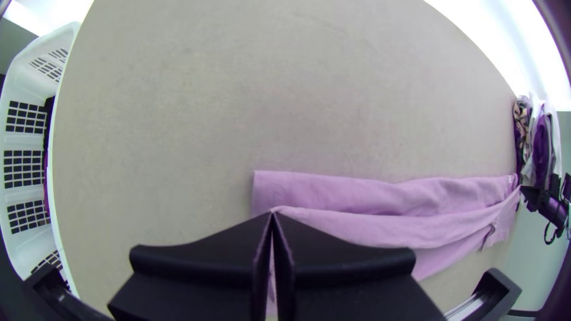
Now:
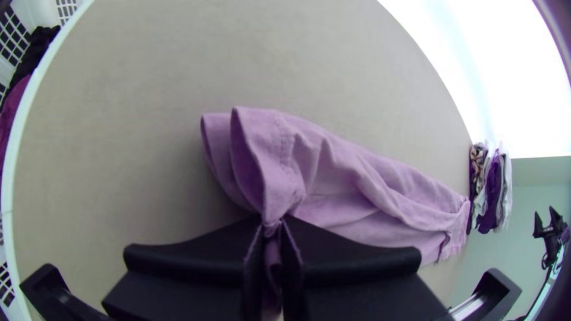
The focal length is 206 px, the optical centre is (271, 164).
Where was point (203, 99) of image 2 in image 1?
[126, 173]
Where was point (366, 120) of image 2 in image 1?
[287, 136]
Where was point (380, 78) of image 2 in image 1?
[317, 66]
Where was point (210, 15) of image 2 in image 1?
[115, 100]
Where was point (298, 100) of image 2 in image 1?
[191, 149]
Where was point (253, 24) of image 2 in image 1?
[144, 90]
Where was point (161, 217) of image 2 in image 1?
[128, 247]
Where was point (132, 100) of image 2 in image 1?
[95, 182]
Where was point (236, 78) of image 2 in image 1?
[140, 149]
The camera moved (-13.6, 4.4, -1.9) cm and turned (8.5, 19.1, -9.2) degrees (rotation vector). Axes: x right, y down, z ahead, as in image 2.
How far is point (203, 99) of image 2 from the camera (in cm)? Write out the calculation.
Same point in image 1: (126, 173)
Lens distortion: too large to triangulate
Depth: about 12.1 cm
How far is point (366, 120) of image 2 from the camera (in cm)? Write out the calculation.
Same point in image 1: (287, 136)
Lens distortion: too large to triangulate
Depth: about 18.5 cm
